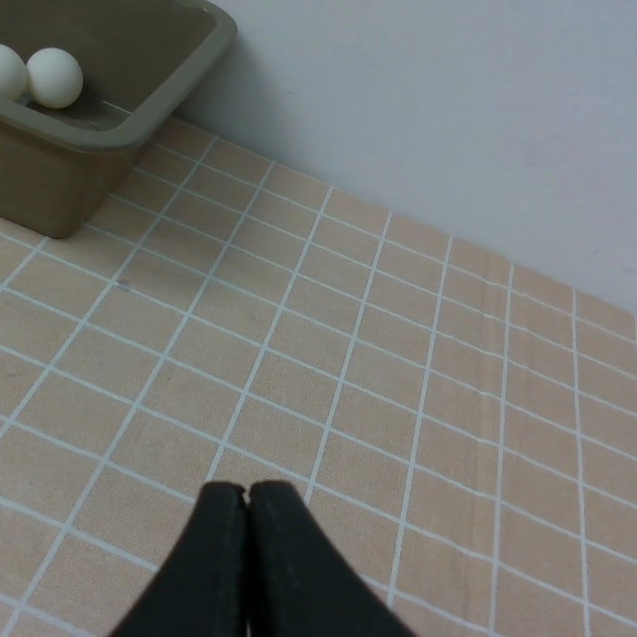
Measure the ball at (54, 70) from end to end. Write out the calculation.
Actual span ≈ 4.0 cm
Opposite edges: (52, 48), (59, 108)
Span in pixels = √((59 − 52)² + (108 − 48)²) = 60 px
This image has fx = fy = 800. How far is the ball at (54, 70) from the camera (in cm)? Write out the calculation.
Depth = focal length × actual span ÷ span in pixels = 800 × 4.0 ÷ 60 = 53.3 cm
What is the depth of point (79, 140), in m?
0.398
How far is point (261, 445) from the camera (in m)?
0.412
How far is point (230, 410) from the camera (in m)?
0.423
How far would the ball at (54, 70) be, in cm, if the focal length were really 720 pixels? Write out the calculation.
Depth = focal length × actual span ÷ span in pixels = 720 × 4.0 ÷ 60 = 48.0 cm
